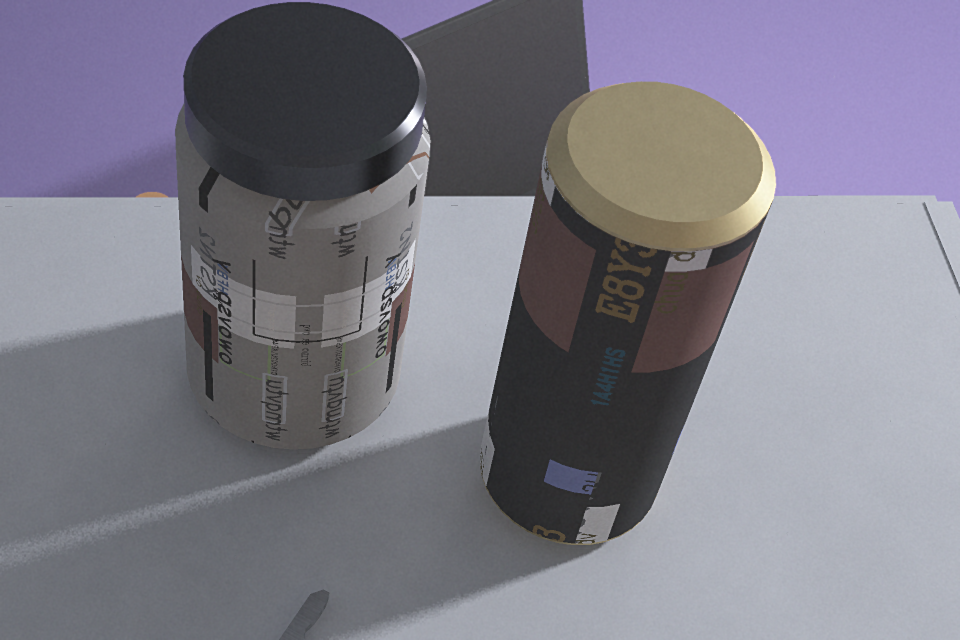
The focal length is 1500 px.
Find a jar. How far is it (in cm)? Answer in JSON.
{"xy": [299, 219], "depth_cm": 35.6}
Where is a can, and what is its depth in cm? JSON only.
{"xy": [619, 304], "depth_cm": 34.1}
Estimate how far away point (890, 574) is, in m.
0.433
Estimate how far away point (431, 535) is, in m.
0.423
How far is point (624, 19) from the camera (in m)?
1.501
